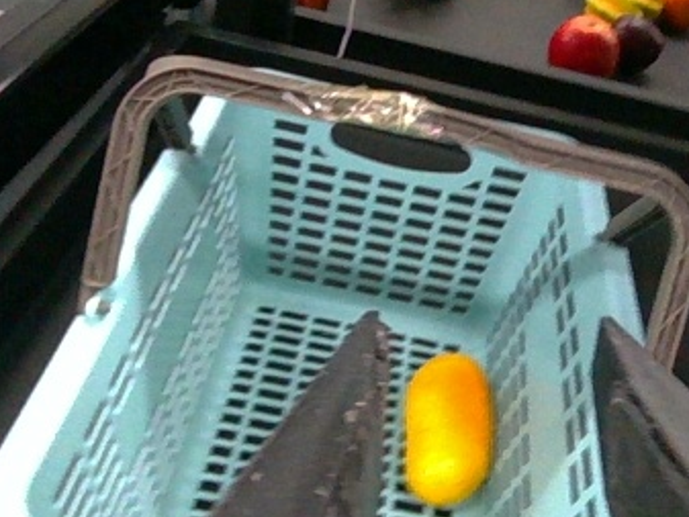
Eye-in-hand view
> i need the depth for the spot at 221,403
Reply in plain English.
I'd say 617 mm.
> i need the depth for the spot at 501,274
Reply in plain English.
I'd say 656 mm.
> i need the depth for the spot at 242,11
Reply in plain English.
I'd say 895 mm.
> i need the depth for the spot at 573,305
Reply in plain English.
I'd say 515 mm.
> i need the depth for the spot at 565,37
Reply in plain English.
I'd say 1078 mm.
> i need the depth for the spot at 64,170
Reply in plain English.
I'd say 696 mm.
